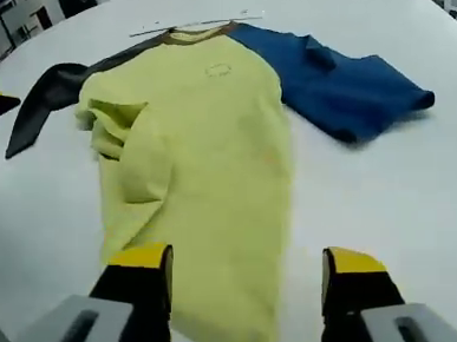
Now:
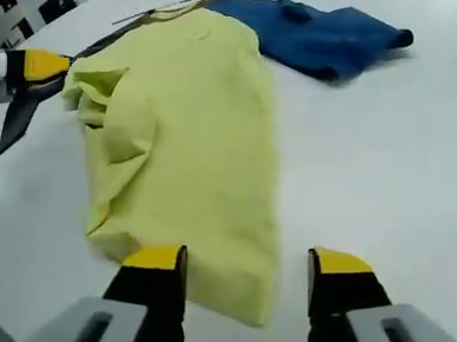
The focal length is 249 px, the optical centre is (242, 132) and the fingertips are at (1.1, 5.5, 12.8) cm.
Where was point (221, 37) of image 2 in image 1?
[242, 74]
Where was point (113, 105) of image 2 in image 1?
[131, 146]
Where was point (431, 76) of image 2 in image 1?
[449, 140]
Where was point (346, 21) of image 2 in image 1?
[371, 74]
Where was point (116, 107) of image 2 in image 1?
[133, 151]
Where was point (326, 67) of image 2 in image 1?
[346, 130]
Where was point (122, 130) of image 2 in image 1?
[138, 175]
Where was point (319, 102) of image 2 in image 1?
[337, 163]
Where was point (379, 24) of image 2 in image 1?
[404, 81]
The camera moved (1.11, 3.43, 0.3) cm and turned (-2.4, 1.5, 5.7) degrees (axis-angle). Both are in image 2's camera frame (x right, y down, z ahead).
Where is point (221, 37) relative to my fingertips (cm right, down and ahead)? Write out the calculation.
Match in image 1: (242, 74)
Lens distortion: too large to triangulate
Depth by eye ≈ 27.7 cm
Right of the camera ≈ -2.5 cm
Down from the camera ≈ -11.3 cm
Offset = (right, down, depth) - fingertips = (-2.5, -11.3, 27.7) - (1.1, 5.5, 12.8) = (-3.6, -16.8, 14.9) cm
Between the fingers? no
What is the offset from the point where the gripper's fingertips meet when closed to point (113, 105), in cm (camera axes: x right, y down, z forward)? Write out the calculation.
Match in image 1: (131, 146)
Lens distortion: too large to triangulate
Depth by eye ≈ 18.4 cm
Right of the camera ≈ -10.6 cm
Down from the camera ≈ -2.3 cm
Offset = (right, down, depth) - fingertips = (-10.6, -2.3, 18.4) - (1.1, 5.5, 12.8) = (-11.7, -7.8, 5.6) cm
Between the fingers? no
